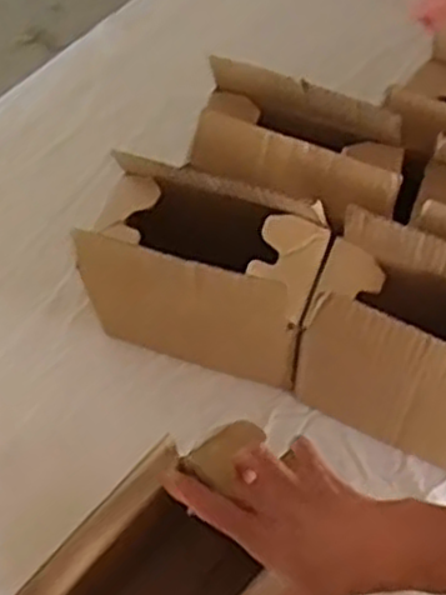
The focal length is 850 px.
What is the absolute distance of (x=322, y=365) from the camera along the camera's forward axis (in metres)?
0.66

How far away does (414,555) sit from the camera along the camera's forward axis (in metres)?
0.43

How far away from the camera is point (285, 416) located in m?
0.73

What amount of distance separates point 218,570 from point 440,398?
0.21 meters

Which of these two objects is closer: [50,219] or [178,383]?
[178,383]

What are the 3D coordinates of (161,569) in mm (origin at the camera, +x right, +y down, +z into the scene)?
(-47, 209, 639)

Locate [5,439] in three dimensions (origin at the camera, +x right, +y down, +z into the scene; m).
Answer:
(-0.188, 0.123, 0.727)

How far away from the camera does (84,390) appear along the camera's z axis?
74.8cm

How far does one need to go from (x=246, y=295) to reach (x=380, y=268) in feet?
0.41

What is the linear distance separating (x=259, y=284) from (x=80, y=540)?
0.22 m

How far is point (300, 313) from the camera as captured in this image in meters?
0.64

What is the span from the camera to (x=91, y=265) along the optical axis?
667 mm

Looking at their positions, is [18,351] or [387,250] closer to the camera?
[387,250]

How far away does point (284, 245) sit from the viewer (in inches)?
25.82

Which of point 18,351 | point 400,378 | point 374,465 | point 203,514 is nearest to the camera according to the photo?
point 203,514

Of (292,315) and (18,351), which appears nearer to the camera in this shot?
(292,315)

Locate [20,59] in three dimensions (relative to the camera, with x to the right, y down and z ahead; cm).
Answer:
(-47.6, -55.5, 205.9)

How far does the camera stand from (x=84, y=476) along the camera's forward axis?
70.2 cm

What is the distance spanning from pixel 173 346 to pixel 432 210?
251 mm

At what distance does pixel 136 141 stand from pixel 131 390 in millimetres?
277

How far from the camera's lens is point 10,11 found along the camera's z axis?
2.26 metres

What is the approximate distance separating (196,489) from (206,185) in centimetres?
25.3

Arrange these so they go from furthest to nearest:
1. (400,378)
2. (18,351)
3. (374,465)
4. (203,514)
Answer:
(18,351)
(374,465)
(400,378)
(203,514)
